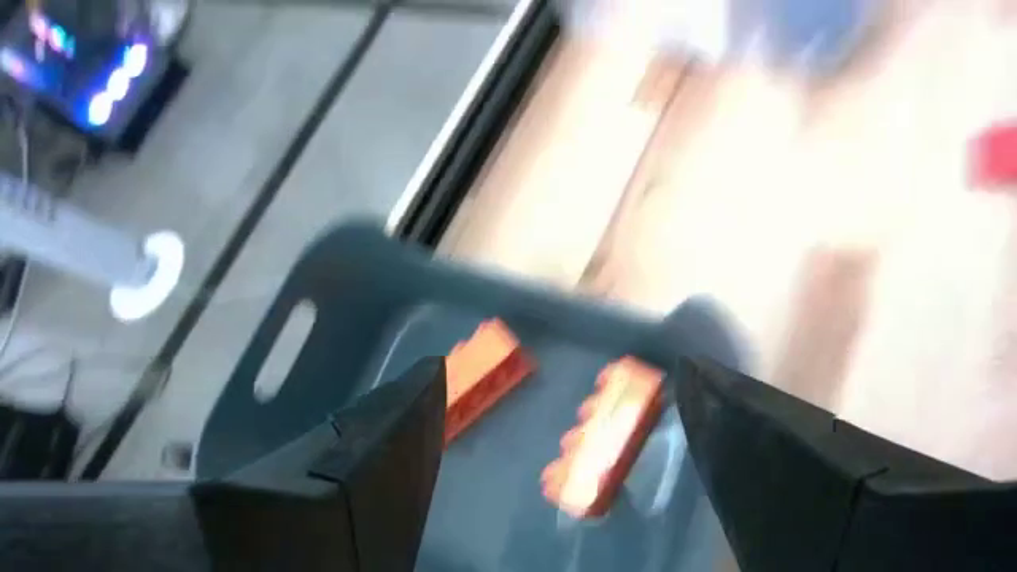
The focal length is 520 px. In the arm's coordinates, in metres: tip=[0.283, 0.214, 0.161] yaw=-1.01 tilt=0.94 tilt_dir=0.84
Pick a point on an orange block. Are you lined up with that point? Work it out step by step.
Orange block: pixel (620, 412)
Spot straight below the gripper: (654, 492)
Offset right in the image: about -0.005 m
Offset up in the image: about 0.027 m
Image right, in the arm's axes = (cos(yaw), sin(yaw)) = (cos(-1.01), sin(-1.01)) = (0.532, -0.847)
Image up, in the arm's axes = (-sin(yaw), cos(yaw)) = (0.847, 0.532)
Move = offset right * image right + offset up * image up = -0.005 * (0.532, -0.847) + 0.027 * (0.847, 0.532) = (0.020, 0.019) m
Target = tip + move = (0.283, 0.214) + (0.020, 0.019) = (0.303, 0.233) m
Length of the move = sqrt(0.020^2 + 0.019^2) = 0.028 m
Lined up (within 0.02 m)? 0.028 >= 0.02, so no
